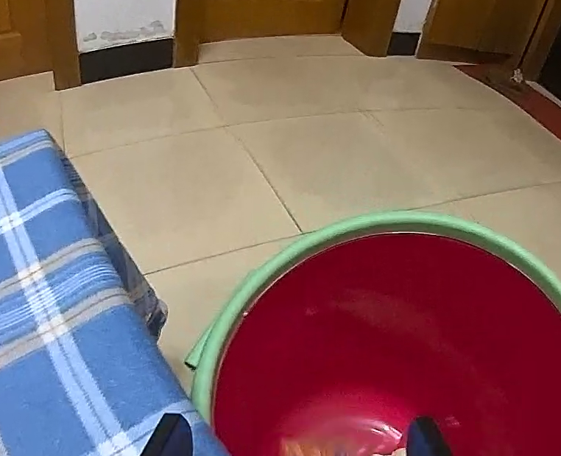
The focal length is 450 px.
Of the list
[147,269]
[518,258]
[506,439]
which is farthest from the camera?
[147,269]

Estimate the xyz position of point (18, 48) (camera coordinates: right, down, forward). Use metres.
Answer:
(-1.012, -0.744, 1.463)

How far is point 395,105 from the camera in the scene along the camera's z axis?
1633 mm

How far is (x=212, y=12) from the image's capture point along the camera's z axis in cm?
176.5

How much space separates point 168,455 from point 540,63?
9.339 ft

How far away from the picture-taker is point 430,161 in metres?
1.382

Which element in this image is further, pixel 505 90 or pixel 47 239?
pixel 505 90

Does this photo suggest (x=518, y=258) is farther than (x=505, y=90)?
No

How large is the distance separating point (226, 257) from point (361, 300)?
0.683 metres

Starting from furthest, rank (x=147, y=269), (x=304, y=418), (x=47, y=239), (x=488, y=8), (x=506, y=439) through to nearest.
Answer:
(x=488, y=8), (x=147, y=269), (x=304, y=418), (x=506, y=439), (x=47, y=239)

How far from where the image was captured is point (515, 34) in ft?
7.126

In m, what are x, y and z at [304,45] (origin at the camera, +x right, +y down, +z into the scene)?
(0.099, -0.841, 1.955)

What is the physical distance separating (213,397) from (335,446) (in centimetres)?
23.0

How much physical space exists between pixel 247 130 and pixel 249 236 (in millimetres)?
453

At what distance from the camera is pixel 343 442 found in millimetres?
391

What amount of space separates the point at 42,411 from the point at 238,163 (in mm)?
1107

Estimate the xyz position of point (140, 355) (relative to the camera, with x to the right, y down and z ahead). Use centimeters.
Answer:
(-5.9, 5.1, 17.7)

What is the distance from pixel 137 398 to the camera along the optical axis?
0.163m

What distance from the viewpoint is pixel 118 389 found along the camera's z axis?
0.165 metres

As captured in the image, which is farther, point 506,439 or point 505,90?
point 505,90

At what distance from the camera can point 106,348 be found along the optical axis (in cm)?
17.8

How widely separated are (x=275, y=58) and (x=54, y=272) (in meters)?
1.760

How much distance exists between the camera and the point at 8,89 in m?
1.472
